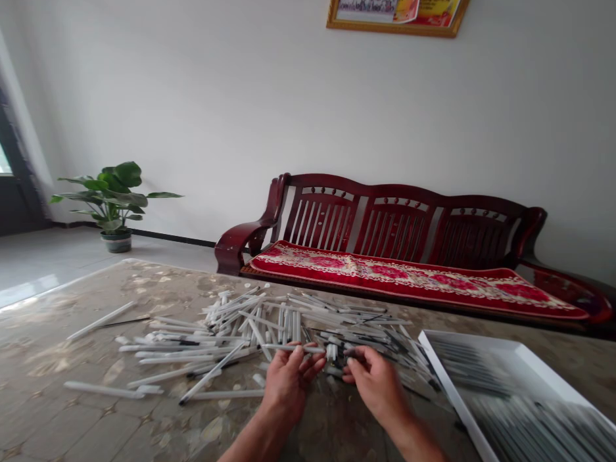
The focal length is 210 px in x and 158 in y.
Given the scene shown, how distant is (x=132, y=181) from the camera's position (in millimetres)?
1507

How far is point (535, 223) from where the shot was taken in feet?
3.945

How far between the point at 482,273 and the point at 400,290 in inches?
32.20

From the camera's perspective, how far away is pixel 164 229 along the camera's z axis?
1651 mm

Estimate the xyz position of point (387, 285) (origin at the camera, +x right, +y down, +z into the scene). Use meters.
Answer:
(0.371, 0.339, 0.949)

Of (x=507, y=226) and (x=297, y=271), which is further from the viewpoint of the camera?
(x=507, y=226)

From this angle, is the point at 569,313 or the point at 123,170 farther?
the point at 123,170

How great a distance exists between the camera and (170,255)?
1766 millimetres

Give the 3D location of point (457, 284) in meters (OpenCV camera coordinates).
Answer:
(0.809, 0.386, 1.072)

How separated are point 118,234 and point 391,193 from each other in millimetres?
2013

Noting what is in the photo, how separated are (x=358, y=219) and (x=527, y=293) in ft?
3.502

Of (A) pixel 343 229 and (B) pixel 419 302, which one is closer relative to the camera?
(B) pixel 419 302

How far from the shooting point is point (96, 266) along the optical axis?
161.1 cm

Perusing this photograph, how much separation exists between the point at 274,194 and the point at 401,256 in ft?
3.313

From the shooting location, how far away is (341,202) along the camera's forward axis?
136.5 centimetres

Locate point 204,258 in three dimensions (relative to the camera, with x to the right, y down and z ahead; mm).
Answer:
(-877, 308, 1822)

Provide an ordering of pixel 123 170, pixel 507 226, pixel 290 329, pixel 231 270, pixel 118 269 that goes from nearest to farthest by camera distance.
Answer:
1. pixel 290 329
2. pixel 118 269
3. pixel 231 270
4. pixel 507 226
5. pixel 123 170

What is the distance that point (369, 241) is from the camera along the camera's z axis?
1.374 metres

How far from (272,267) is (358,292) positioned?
424mm

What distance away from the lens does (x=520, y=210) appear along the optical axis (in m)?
1.227

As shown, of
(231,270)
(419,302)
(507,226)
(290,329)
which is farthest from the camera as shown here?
(507,226)

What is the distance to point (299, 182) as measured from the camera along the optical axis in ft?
4.637

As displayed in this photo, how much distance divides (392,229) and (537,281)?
3.014 feet
